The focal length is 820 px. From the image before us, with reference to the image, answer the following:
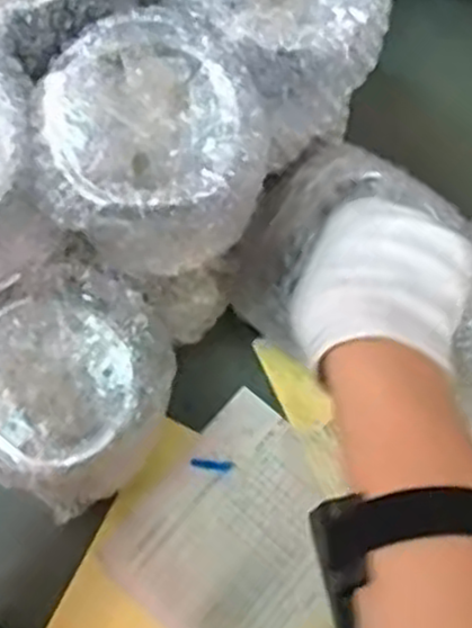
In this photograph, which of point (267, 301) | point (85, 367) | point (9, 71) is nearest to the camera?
point (9, 71)

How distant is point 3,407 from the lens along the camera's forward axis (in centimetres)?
46.2

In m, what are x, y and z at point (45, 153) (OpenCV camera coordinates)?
(-0.093, -0.078, 0.395)

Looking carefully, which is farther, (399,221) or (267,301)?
(267,301)

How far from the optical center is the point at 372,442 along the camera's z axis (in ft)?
1.159

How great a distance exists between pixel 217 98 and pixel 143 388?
0.168 meters

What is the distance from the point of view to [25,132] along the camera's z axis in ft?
1.292

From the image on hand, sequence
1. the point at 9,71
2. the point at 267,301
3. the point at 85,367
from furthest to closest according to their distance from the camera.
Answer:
the point at 267,301
the point at 85,367
the point at 9,71

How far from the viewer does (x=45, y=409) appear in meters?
0.468

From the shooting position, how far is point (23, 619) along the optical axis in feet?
1.702

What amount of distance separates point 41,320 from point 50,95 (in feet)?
0.432

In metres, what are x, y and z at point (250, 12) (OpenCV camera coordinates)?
(0.007, -0.155, 0.412)

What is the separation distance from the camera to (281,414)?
1.863 ft

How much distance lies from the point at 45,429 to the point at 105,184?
0.506 feet

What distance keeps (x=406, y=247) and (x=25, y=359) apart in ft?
0.729

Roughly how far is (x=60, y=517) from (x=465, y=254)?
302 millimetres

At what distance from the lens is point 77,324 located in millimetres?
471

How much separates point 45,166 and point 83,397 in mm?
139

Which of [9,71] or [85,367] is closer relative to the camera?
[9,71]

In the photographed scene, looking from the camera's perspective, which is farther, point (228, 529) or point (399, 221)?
point (228, 529)

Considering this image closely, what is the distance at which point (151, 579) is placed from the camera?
53.5 centimetres

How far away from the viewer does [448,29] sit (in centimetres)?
67.5

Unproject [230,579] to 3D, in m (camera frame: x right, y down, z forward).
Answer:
(-0.004, 0.168, 0.534)
